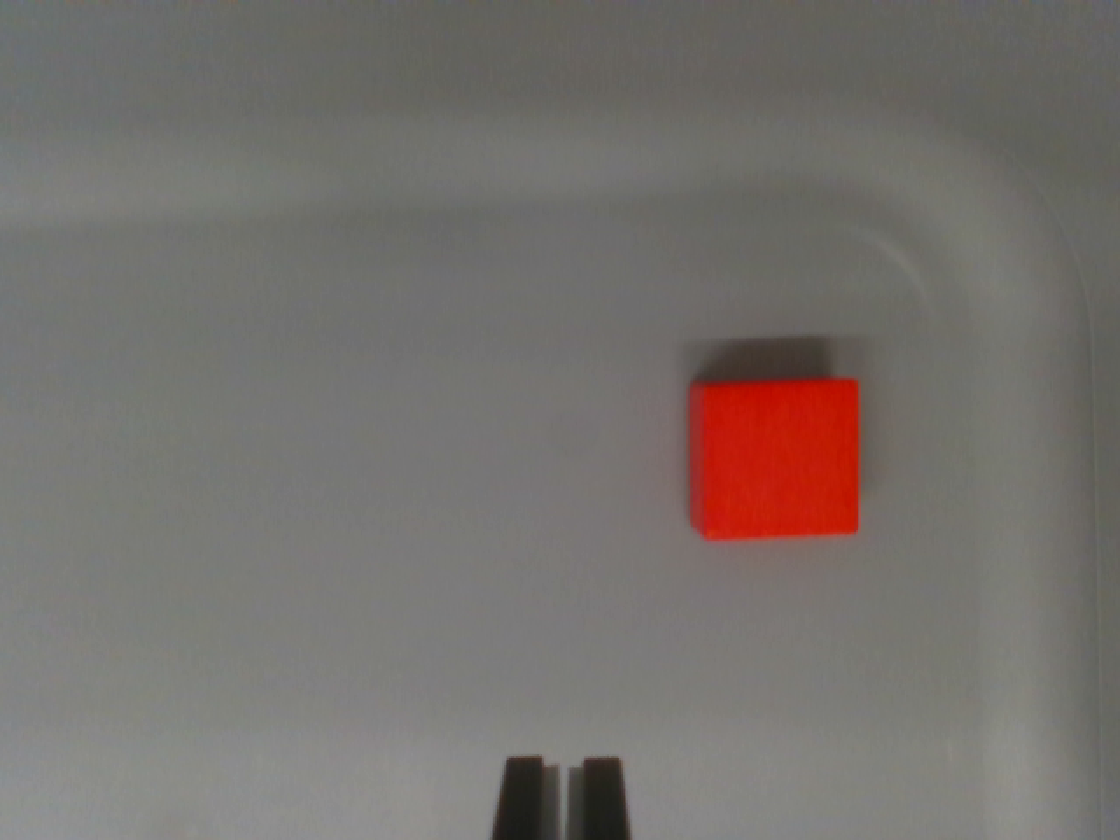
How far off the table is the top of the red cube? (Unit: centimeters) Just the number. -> 1.8
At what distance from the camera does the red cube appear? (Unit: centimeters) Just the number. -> 29.8
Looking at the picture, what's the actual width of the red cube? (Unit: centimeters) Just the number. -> 4.7
